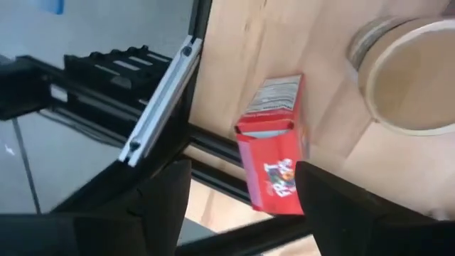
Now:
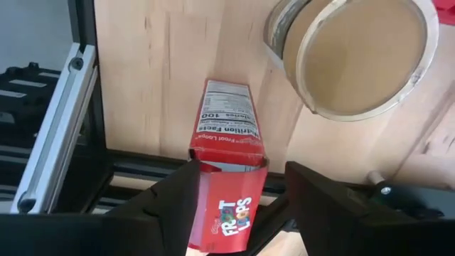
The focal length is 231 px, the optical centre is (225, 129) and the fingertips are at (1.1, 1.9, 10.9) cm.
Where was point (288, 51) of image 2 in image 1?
[364, 67]
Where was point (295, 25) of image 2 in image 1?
[375, 46]
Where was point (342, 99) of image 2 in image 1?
[404, 113]
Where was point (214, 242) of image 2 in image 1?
[273, 203]
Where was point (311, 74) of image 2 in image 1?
[380, 88]
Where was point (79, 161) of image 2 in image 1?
[168, 128]
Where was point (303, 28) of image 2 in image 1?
[382, 49]
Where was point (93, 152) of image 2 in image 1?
[178, 123]
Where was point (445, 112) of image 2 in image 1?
out of view
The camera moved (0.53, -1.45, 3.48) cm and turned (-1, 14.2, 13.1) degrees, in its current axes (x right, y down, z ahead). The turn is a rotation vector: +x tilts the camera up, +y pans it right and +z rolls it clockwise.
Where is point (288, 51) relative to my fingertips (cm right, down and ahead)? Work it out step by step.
Match in image 1: (364, 67)
Lens distortion: small
Without the rotation = (364, 67) rotated by (1, -14.2, -13.1) degrees = (280, 48)
Shift in x = 280 - 288 = -8 px, too small to triangulate
Depth by eye ~ 10.2 cm
Right of the camera = (x - centre x) * depth / focal length = (288 - 225) * 10.2 / 231 = 2.8 cm
Down from the camera = (y - centre y) * depth / focal length = (51 - 129) * 10.2 / 231 = -3.4 cm
Offset = (right, down, depth) - fingertips = (2.8, -3.4, 10.2) - (1.1, 1.9, 10.9) = (1.7, -5.3, -0.7) cm
Between the fingers? no
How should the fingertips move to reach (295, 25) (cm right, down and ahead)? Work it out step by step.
Match in image 1: (375, 46)
Lens distortion: small, but the shift is too small to rely on once the turn is undone
Depth by eye ~ 9.9 cm
Right of the camera = (x - centre x) * depth / focal length = (295 - 225) * 9.9 / 231 = 3.0 cm
Down from the camera = (y - centre y) * depth / focal length = (25 - 129) * 9.9 / 231 = -4.5 cm
Offset = (right, down, depth) - fingertips = (3.0, -4.5, 9.9) - (1.1, 1.9, 10.9) = (1.9, -6.4, -1.0) cm
Between the fingers? no
